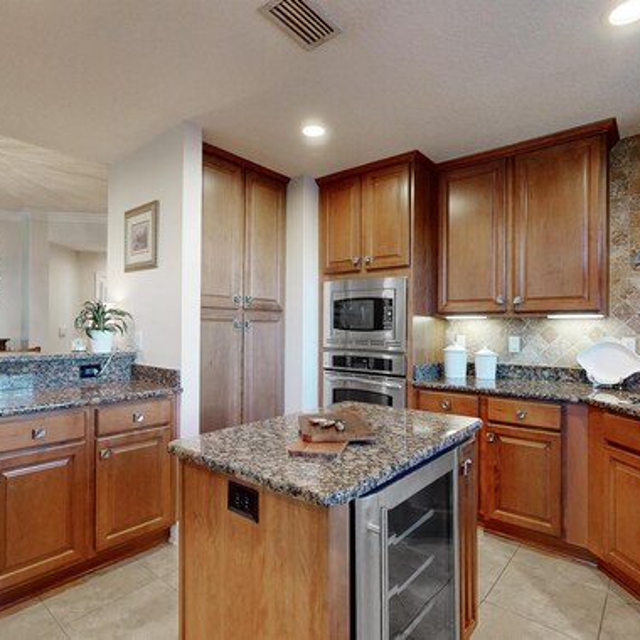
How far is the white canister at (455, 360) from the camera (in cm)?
306.8
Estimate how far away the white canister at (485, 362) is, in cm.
296.3
